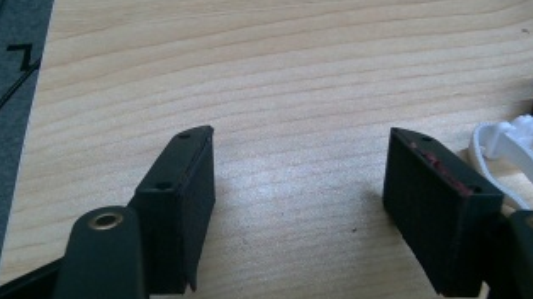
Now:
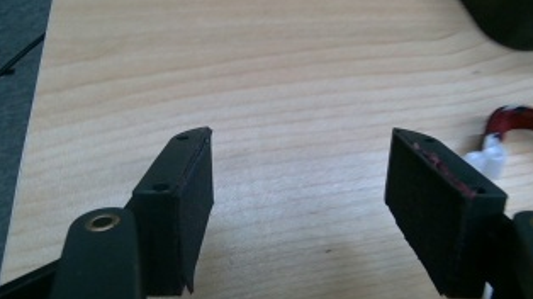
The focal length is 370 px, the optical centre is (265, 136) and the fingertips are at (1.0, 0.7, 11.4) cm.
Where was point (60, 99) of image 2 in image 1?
[66, 73]
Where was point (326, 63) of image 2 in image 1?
[351, 26]
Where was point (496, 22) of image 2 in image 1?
out of view
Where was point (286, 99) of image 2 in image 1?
[305, 65]
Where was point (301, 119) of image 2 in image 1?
[323, 87]
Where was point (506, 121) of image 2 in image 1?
out of view
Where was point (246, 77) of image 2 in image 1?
[262, 43]
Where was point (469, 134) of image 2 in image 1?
[517, 100]
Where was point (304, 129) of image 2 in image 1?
[326, 98]
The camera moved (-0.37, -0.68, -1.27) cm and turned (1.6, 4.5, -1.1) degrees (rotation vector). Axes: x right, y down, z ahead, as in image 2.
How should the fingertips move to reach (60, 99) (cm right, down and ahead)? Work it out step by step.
In image 1: (66, 73)
Lens distortion: small
Corrected for the turn = (66, 73) rotated by (-1.6, -4.5, 1.1) degrees = (29, 77)
Parallax in x = 29 - 60 = -31 px
Pixels from centre = 29 - 265 = -236 px
Depth = (focal length * move right - pixels from centre * move ahead) / parallax = (370 * (-0.37) - (-236) * (-1.27)) / (-31) = (-136.9 - 299.72) / (-31) = -436.62 / (-31) = 14.1 cm
Right of the camera = (x - centre x) * depth / focal length = (60 - 265) * 14.1 / 370 = -7.8 cm
Down from the camera = (y - centre y) * depth / focal length = (99 - 136) * 14.1 / 370 = -1.4 cm
Offset = (right, down, depth) - fingertips = (-7.8, -1.4, 14.1) - (1.0, 0.7, 11.4) = (-8.8, -2.1, 2.7) cm
Between the fingers? no
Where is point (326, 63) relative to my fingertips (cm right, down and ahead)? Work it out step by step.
In image 1: (351, 26)
Lens distortion: small
Corrected for the turn = (351, 26) rotated by (-1.6, -4.5, 1.1) degrees = (322, 40)
Parallax in y = 40 - 63 = -23 px
Pixels from centre = 40 - 136 = -96 px
Depth = (focal length * move down - pixels from centre * move ahead) / parallax = (370 * (-0.68) - (-96) * (-1.27)) / (-23) = (-251.6 - 121.92) / (-23) = -373.52 / (-23) = 16.2 cm
Right of the camera = (x - centre x) * depth / focal length = (326 - 265) * 16.2 / 370 = 2.7 cm
Down from the camera = (y - centre y) * depth / focal length = (63 - 136) * 16.2 / 370 = -3.2 cm
Offset = (right, down, depth) - fingertips = (2.7, -3.2, 16.2) - (1.0, 0.7, 11.4) = (1.7, -3.9, 4.8) cm
Between the fingers? no
